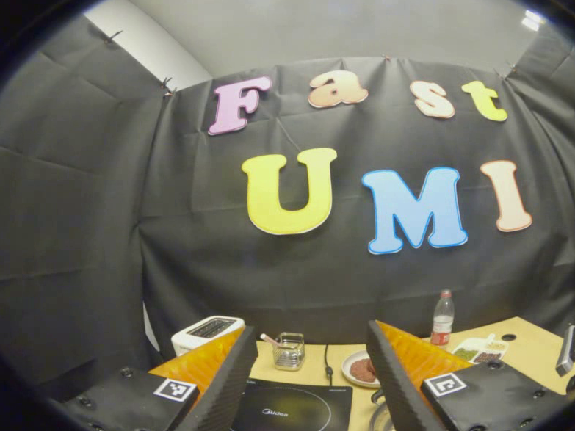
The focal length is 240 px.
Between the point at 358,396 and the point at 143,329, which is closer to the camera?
the point at 358,396

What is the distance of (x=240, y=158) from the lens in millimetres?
879

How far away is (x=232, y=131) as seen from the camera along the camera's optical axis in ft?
3.00

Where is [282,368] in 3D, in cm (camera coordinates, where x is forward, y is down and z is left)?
(54.8, 50.4, 2.5)

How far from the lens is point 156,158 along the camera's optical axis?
998mm

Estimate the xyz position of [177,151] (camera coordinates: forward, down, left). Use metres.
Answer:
(0.970, -0.339, 0.515)

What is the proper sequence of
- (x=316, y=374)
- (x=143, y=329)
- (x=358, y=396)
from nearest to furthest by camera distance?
(x=358, y=396)
(x=316, y=374)
(x=143, y=329)

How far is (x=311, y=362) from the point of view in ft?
1.90

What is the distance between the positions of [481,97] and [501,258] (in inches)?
32.68

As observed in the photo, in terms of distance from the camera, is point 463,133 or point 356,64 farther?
point 356,64

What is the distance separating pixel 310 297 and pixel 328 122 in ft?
2.37

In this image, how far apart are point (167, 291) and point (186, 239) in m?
0.28

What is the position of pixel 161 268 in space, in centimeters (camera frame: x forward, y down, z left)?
(89.6, 25.3, 55.4)

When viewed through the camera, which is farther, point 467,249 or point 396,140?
point 396,140

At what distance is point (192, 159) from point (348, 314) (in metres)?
0.93

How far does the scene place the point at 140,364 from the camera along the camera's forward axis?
2.085ft

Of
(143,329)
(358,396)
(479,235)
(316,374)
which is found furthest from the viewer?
(143,329)

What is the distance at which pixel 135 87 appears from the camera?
0.93 metres

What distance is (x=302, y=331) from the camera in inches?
28.54

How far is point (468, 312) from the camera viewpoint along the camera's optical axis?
56.6 centimetres

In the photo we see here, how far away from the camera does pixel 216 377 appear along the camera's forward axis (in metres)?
0.08

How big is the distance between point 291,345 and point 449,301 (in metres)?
0.48

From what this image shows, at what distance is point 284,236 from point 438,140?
707mm
